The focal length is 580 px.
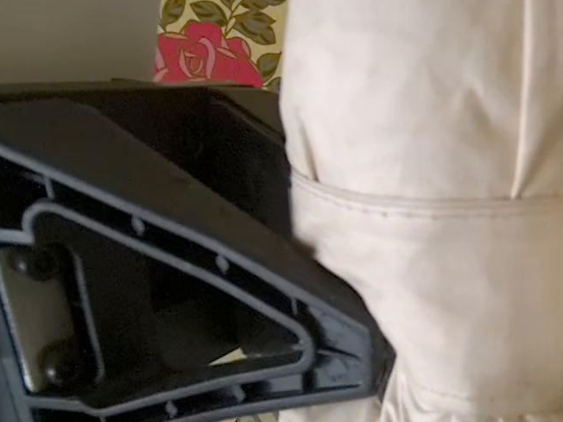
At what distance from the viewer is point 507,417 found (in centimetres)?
8.5

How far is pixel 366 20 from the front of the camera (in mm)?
95

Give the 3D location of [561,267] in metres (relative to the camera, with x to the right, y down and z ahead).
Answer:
(0.042, 0.007, 0.082)

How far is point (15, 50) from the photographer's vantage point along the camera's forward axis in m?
0.163

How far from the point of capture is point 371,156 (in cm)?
9.6

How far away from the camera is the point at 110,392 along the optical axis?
0.140 metres

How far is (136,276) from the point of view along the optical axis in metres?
0.141

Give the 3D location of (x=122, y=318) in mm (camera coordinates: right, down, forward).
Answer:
(-31, 22, 141)

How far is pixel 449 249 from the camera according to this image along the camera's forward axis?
8.9cm

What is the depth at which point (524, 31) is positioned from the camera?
8.0cm

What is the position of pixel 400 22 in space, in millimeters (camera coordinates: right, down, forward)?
(18, -26, 91)

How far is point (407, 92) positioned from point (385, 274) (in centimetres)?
2.7

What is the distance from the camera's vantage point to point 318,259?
0.113 m

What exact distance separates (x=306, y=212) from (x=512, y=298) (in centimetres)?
4.2
